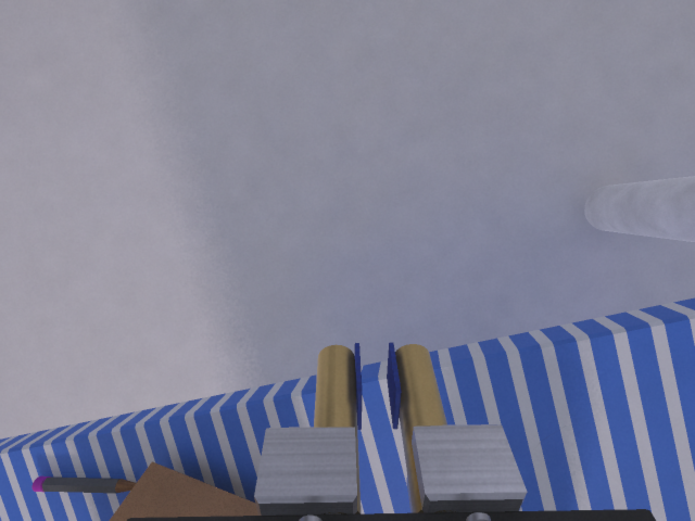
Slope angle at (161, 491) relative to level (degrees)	67
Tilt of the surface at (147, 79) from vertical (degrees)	90
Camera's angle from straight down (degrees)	11
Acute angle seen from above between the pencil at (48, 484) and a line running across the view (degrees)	5
